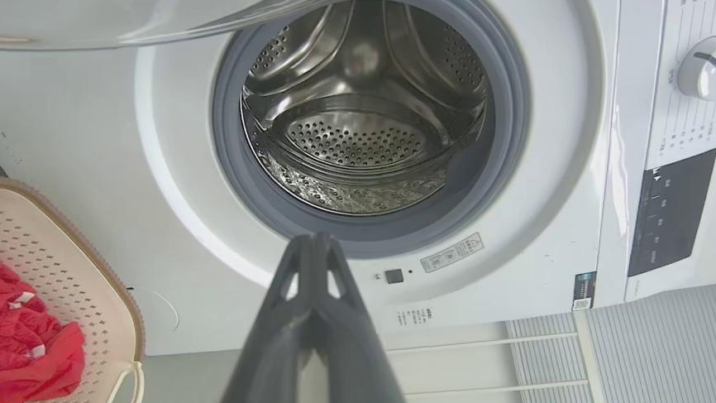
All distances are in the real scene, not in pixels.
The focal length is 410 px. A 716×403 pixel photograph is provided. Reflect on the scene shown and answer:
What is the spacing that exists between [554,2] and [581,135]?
0.452 ft

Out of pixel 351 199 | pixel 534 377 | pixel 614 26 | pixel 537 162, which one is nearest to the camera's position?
pixel 614 26

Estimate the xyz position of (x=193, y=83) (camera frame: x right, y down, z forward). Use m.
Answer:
(-0.180, -0.129, 0.435)

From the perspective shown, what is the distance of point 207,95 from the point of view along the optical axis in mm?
443

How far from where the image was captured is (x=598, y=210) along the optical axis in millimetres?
481

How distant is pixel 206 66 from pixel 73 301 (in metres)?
0.348

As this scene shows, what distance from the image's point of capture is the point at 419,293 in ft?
1.862

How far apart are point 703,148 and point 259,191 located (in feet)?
1.640

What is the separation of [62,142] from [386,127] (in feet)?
1.929

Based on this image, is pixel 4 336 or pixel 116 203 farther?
pixel 116 203

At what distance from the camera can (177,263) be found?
1.788 feet

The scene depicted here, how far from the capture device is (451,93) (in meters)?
0.801

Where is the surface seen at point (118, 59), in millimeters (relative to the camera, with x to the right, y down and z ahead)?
(-248, -148, 404)

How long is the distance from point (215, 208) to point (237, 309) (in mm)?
169

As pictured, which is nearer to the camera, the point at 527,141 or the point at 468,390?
the point at 527,141

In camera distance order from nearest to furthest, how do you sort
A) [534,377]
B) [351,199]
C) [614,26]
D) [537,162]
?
[614,26]
[537,162]
[351,199]
[534,377]

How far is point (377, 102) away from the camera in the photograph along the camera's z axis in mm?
844

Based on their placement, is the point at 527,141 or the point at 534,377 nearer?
the point at 527,141

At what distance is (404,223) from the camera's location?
54.2 centimetres

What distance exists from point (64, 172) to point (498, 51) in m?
0.522

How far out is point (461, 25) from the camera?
40.5cm

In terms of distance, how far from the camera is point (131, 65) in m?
0.407

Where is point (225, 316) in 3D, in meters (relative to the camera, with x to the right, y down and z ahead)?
(-0.203, 0.176, 0.596)
